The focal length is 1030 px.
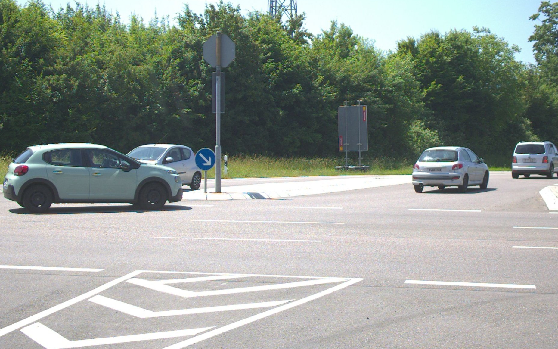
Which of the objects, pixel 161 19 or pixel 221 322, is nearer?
pixel 221 322

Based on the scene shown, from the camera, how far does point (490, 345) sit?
8346mm

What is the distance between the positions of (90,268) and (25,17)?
46.9 meters

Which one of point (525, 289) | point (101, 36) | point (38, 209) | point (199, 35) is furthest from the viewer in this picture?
point (199, 35)

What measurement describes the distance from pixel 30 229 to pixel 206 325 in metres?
10.2

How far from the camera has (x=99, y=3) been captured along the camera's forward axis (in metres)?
67.3

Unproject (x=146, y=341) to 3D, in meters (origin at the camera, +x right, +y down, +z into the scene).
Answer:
(-1.07, 1.34, 8.32)

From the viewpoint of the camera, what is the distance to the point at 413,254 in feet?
49.6

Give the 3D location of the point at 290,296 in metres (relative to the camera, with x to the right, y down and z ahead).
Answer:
(0.13, 1.30, 11.07)

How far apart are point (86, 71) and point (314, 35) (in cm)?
2071

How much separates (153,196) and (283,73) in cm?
4212

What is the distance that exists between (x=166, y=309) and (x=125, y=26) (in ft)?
173

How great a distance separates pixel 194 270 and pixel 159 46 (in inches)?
1945

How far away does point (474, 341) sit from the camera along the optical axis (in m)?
8.60

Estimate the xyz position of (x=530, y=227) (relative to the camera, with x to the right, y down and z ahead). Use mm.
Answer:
(4751, 989, 19467)

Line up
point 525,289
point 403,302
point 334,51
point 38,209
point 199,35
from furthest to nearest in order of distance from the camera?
point 334,51, point 199,35, point 38,209, point 525,289, point 403,302

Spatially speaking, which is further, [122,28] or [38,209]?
[122,28]

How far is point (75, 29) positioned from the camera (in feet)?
214

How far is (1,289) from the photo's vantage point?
1117cm

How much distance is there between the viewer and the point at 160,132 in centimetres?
5962

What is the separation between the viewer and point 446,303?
10673mm

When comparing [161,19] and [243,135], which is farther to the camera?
[161,19]

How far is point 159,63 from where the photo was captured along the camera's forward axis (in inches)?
2359
